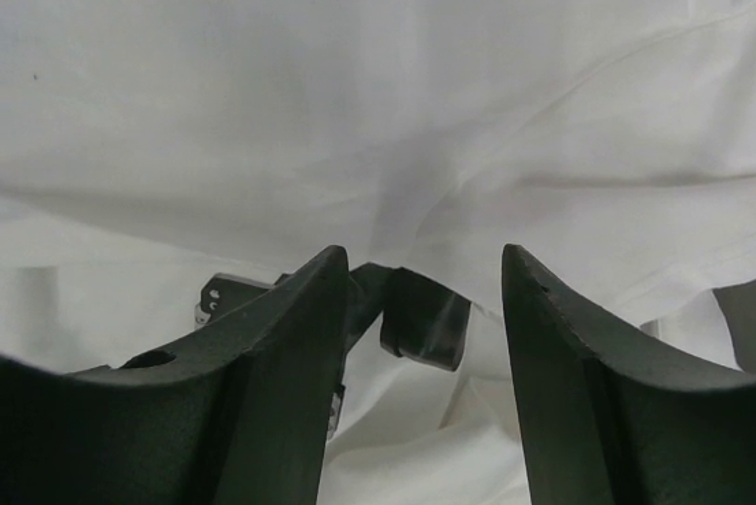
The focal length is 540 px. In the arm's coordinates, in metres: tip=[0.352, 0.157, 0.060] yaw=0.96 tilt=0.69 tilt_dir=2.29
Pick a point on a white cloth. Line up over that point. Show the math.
White cloth: pixel (420, 62)
Where the gripper would land: (404, 222)
Gap right in the picture ≈ 0.004 m
Gap up in the picture ≈ 0.053 m
Picture right, in the arm's axes = (cos(yaw), sin(yaw)) = (cos(0.96), sin(0.96)) = (0.574, 0.819)
Picture up, in the arm's axes = (-sin(yaw), cos(yaw)) = (-0.819, 0.574)
Move = gap right × picture right + gap up × picture up = 0.004 × (0.574, 0.819) + 0.053 × (-0.819, 0.574) = (-0.041, 0.034) m
Target = tip + move = (0.352, 0.157) + (-0.041, 0.034) = (0.311, 0.191) m
Length of the move = √((-0.041)² + 0.034²) = 0.053 m
Lined up already (within 0.02 m)? 0.053 ≥ 0.02, so no
